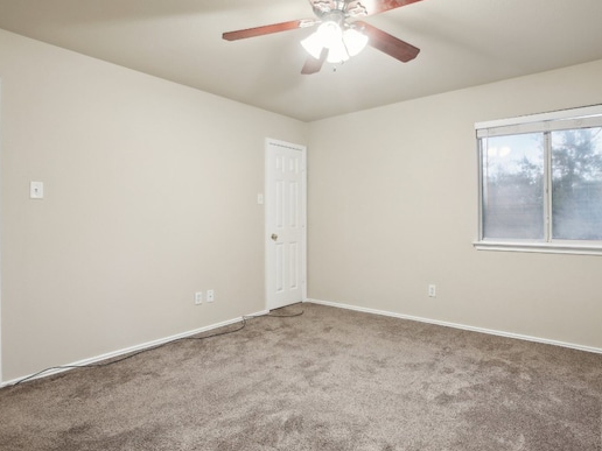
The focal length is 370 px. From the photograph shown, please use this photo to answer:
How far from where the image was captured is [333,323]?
398 centimetres

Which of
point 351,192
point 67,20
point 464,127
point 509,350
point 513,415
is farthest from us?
point 351,192

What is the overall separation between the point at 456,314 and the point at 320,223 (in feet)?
6.54

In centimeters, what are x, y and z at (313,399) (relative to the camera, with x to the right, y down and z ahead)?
(8, 109, 234)

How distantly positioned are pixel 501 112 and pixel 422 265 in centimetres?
171

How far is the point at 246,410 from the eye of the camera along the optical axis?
2226 millimetres

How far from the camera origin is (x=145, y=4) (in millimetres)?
2261

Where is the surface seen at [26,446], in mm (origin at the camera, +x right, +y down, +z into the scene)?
(-1367, 1107, 1945)

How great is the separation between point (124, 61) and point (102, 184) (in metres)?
1.02

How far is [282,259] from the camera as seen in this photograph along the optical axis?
467cm

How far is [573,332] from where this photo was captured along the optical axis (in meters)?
3.08

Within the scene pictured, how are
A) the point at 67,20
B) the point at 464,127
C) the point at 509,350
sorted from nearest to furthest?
1. the point at 67,20
2. the point at 509,350
3. the point at 464,127

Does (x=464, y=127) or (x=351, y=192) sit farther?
(x=351, y=192)

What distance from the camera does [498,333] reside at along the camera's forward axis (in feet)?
11.3

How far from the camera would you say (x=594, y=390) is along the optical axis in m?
2.34

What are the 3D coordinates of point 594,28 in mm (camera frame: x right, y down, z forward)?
(1999, -1342, 2400)

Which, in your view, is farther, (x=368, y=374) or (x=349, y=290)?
(x=349, y=290)

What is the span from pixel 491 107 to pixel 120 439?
152 inches

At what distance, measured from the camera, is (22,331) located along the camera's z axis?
2.72 m

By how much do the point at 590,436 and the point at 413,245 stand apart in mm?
2350

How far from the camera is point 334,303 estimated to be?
15.5ft

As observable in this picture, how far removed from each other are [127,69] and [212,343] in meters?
2.50

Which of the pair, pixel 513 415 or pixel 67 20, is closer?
pixel 513 415
